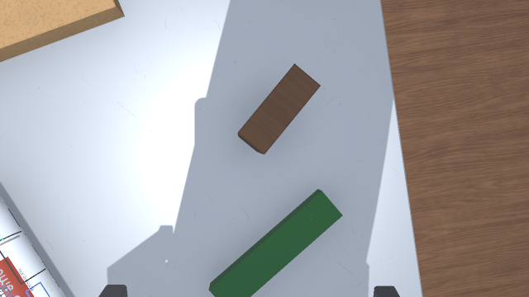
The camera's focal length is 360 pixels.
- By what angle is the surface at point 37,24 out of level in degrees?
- 0°.
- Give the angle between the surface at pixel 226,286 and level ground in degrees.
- 0°.
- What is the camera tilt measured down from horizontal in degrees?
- 86°.
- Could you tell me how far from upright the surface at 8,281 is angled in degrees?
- 53°.
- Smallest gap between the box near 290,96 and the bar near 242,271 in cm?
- 6.2 cm.
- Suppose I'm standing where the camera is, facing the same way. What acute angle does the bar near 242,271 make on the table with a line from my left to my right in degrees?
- 41°.
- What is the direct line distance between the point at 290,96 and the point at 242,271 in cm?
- 16.7 cm.
